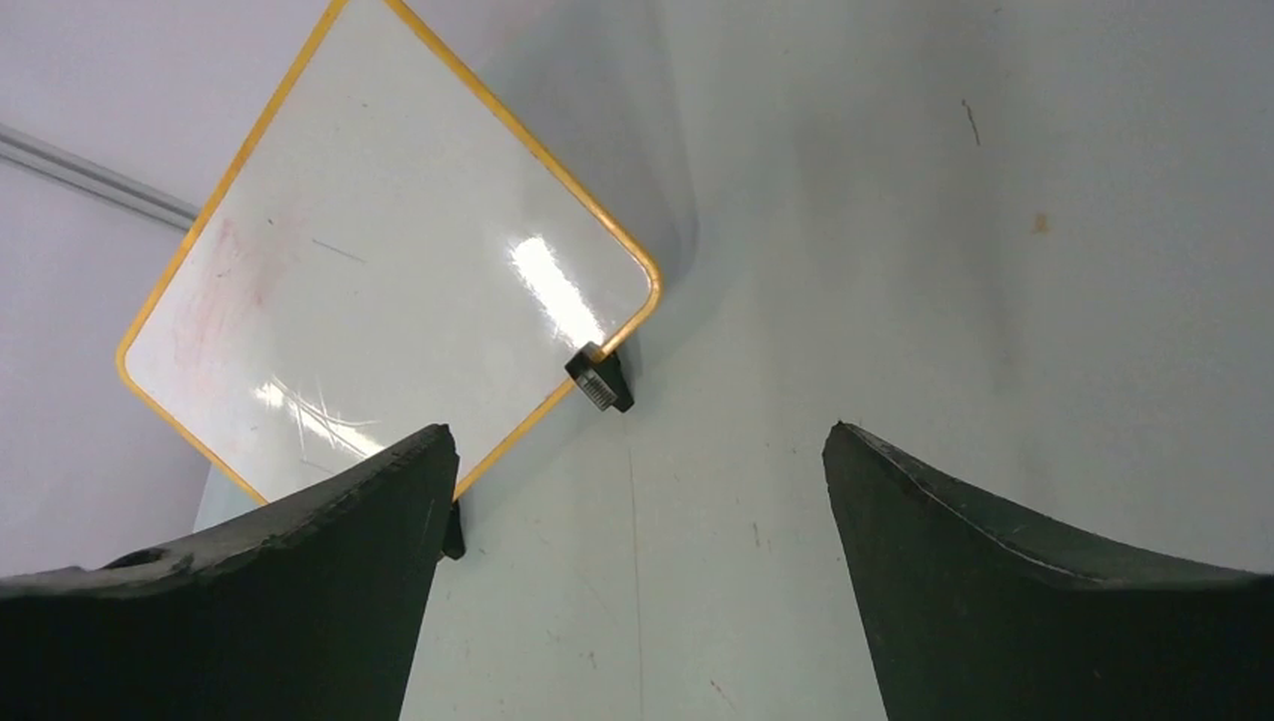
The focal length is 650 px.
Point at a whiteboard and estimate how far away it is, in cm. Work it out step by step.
Position in the image: (404, 266)
Edge pixels: (234, 162), (509, 444)
Size in the image = √((509 - 234)² + (444 - 162)²) = 394 px
Actual size ≈ 20.6 cm
Depth = focal length × actual size / size in the image = 650 × 20.6 / 394 = 34.0 cm
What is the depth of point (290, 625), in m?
0.080
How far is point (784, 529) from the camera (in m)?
0.259
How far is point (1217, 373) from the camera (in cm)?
18.4
